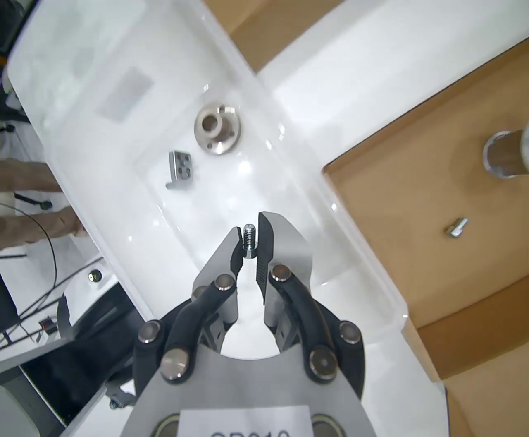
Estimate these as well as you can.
Q: The small angle bracket near (181, 169) is how far from the camera? Tell me briefly.
A: Around 0.242 metres.
Q: Which one is closer to the lens, the round metal flange near (218, 129) or the small silver bolt near (248, 242), in this image? Tell me briefly.
A: The small silver bolt, by the look of it.
Q: Does a 0.085 metres opening suffice to grasp the round metal flange near (218, 129) across its width? Return a boolean.
A: true
Q: How far would I have to move to get from the small angle bracket near (181, 169) to the small silver bolt near (248, 242) in a straight line? Tell me briefly.
A: Roughly 0.170 metres in a straight line.
